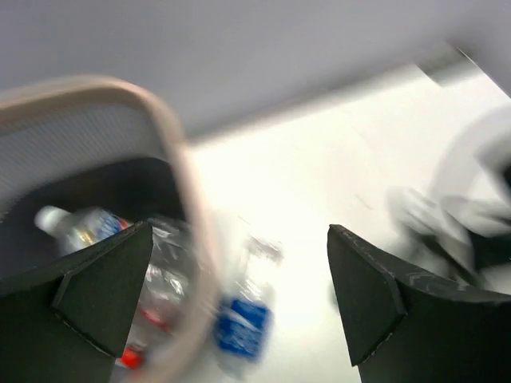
Tell me the along-axis distance from the gripper's tips to the blue label at (243, 319). No need to be exact. Tell me briefly.
=> Still 0.05 m.
